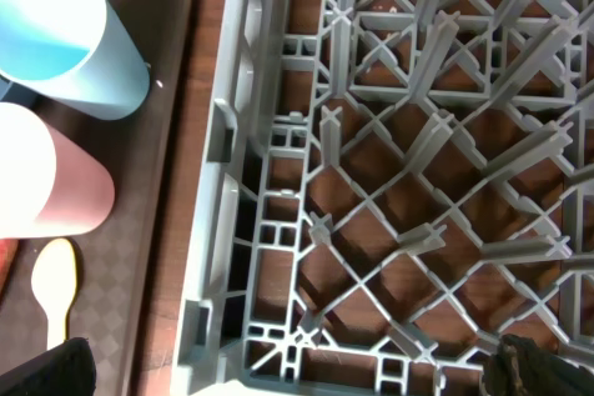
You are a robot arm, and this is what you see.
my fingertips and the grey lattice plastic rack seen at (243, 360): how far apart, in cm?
18.1 centimetres away.
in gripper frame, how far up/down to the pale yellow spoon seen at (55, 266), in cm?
Move the gripper 7.9 centimetres down.
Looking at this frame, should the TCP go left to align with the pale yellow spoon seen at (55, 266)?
yes
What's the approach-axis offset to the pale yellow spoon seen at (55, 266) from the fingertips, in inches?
Something like 7.1 inches.
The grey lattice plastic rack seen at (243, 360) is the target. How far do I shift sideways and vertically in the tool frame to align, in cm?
You'd move 2.8 centimetres left and 12.1 centimetres down.
